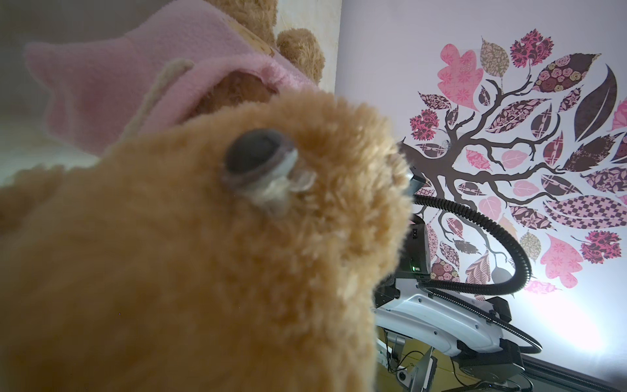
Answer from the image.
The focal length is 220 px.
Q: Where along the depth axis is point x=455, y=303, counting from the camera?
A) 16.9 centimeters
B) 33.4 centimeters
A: B) 33.4 centimeters
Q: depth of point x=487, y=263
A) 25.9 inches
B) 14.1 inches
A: A) 25.9 inches
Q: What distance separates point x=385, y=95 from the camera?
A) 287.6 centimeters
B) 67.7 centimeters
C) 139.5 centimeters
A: B) 67.7 centimeters
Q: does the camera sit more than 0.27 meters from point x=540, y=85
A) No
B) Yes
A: B) Yes
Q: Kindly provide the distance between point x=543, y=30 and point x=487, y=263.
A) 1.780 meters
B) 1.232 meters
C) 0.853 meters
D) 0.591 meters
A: D) 0.591 meters
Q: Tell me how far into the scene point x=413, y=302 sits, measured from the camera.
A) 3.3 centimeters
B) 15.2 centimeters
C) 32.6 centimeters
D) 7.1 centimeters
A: C) 32.6 centimeters
